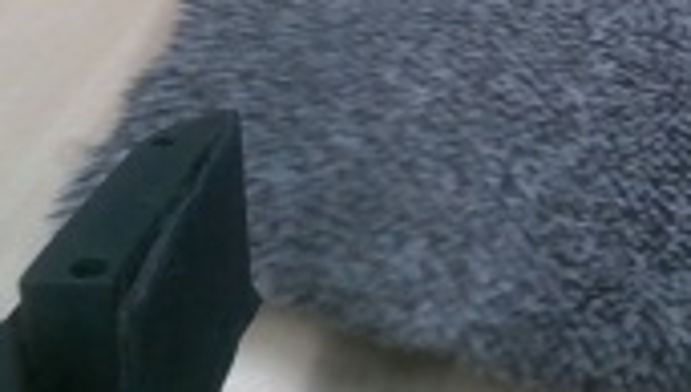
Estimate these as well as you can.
point-to-point distance the point at (325, 220)–the grey cloth at pixel (515, 38) (millimeters) ... 54
distance from camera to the grey cloth at pixel (515, 38) (millimeters) ... 168
true distance the point at (426, 369) to the point at (393, 22) (millimeters) ... 69
camera range to the point at (393, 22) (millimeters) ... 171
depth of the point at (426, 369) (millimeters) ... 142
the point at (361, 147) depth (millimeters) ... 156
distance the point at (527, 284) to the point at (240, 18) (millimeters) ... 77
